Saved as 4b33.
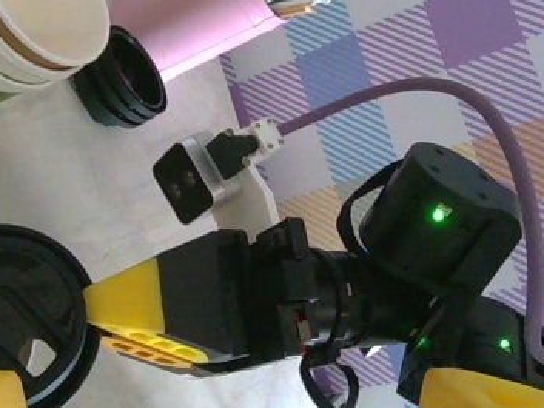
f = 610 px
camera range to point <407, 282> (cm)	33.5
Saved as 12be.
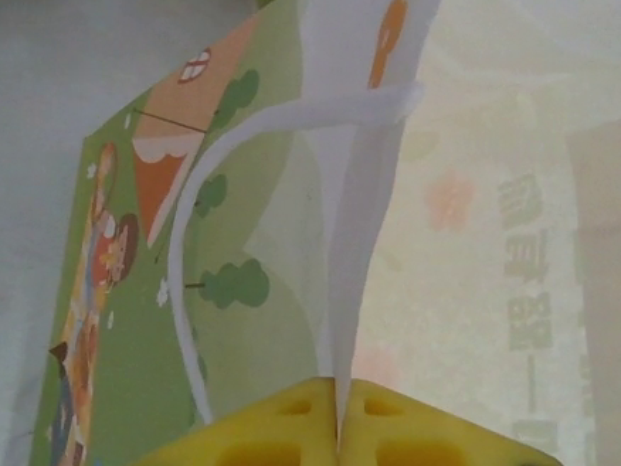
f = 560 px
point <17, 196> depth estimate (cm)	31.3
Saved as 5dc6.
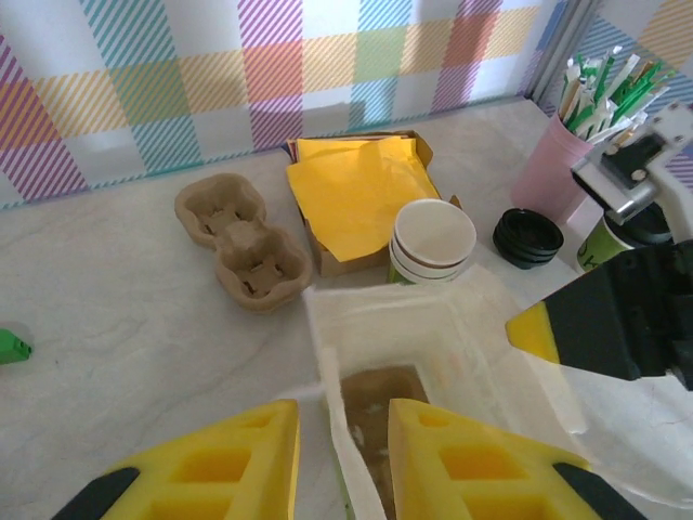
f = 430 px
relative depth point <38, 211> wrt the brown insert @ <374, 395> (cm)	14.1
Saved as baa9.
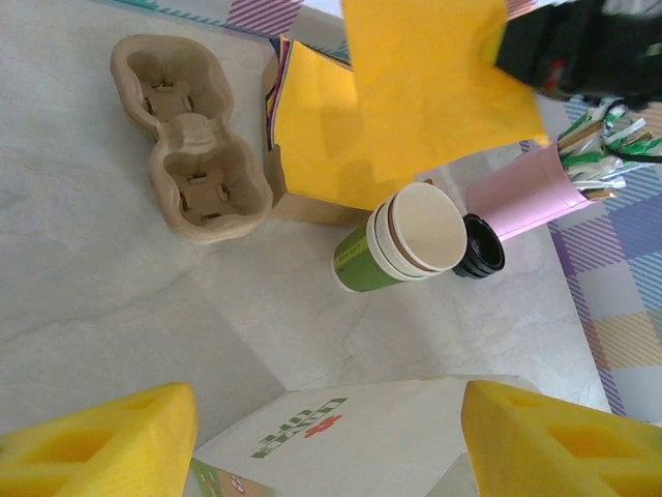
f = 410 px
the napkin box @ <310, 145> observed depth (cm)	47.4
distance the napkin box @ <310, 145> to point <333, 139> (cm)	3.5
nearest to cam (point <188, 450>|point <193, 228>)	point <188, 450>
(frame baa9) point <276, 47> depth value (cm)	47.0
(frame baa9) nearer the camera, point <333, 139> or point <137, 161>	point <137, 161>
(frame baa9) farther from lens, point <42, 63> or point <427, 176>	point <427, 176>
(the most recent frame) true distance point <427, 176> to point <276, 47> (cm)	29.0
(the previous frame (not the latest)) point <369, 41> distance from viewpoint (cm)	65.4
